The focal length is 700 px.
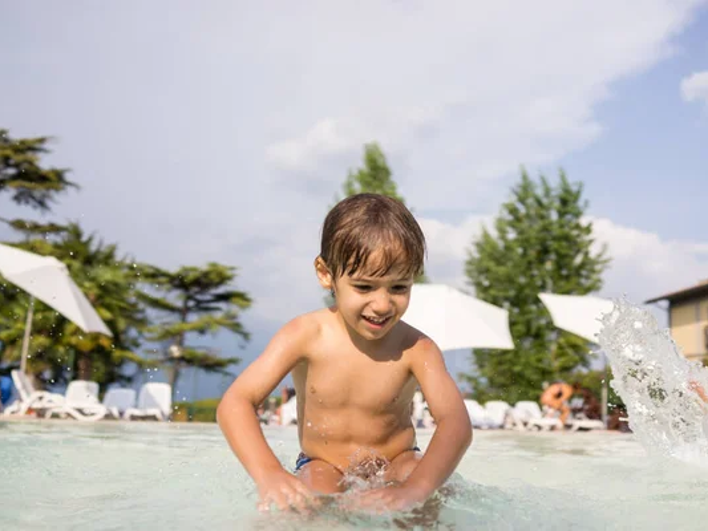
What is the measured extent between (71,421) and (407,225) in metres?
11.6

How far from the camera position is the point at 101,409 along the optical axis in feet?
43.6

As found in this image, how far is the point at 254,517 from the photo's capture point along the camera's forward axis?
6.83 ft

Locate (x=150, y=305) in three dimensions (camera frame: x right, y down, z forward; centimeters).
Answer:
(-839, 167, 2890)

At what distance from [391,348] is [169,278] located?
2902cm

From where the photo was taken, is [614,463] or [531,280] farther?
[531,280]

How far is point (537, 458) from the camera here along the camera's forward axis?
22.2ft

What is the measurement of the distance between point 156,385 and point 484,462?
10.8 metres

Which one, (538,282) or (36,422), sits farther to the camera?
(538,282)

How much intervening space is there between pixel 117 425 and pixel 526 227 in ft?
63.1

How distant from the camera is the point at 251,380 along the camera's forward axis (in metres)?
2.34

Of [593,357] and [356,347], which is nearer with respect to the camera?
[356,347]

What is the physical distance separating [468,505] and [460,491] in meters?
0.17

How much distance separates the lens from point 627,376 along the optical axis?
16.8 ft

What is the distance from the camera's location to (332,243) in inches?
92.6

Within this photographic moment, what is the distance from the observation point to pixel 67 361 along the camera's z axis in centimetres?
2390

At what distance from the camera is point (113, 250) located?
2738cm

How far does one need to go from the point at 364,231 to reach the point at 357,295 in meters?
0.22

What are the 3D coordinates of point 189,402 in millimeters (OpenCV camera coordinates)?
(-5046, 4213, 21443)

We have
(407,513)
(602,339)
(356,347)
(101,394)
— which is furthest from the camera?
(101,394)

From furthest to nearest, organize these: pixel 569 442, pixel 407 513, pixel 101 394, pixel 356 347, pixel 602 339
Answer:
pixel 101 394 → pixel 569 442 → pixel 602 339 → pixel 356 347 → pixel 407 513

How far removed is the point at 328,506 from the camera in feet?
6.68

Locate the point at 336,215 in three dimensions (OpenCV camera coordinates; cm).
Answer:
(-6, -17, 240)
